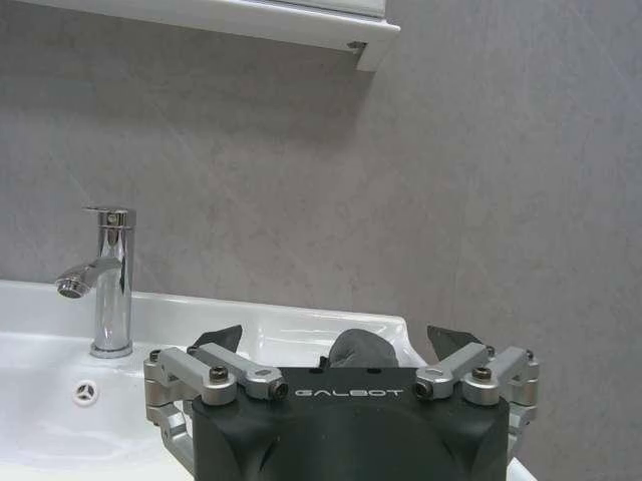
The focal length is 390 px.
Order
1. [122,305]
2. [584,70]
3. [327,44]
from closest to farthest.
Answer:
[122,305], [327,44], [584,70]

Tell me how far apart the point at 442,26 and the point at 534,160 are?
25.2 cm

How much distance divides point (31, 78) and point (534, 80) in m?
0.745

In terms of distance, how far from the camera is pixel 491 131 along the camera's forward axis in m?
0.606

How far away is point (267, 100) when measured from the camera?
0.573 metres

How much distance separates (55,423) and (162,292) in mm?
203

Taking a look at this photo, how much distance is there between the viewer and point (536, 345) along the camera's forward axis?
24.98 inches

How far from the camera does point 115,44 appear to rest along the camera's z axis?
21.67 inches

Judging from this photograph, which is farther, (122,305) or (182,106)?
(182,106)

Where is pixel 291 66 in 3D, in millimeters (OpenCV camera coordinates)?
(-37, -261, 572)

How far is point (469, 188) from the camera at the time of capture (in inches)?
23.99

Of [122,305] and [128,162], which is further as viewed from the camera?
[128,162]

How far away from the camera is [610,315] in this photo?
2.104 feet

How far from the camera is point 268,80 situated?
0.571 meters

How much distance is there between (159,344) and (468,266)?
0.480 meters

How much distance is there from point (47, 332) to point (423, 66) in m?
0.667

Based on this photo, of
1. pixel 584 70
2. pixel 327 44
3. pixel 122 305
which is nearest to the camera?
pixel 122 305

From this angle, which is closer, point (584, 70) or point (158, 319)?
point (158, 319)

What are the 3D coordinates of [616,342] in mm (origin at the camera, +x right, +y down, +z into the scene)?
(499, 164, 645)

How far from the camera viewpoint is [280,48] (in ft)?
1.867

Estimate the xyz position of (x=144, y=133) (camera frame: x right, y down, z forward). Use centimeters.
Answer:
(-24.8, -15.9, 56.2)

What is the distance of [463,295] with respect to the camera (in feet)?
2.034

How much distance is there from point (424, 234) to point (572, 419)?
40.4 centimetres
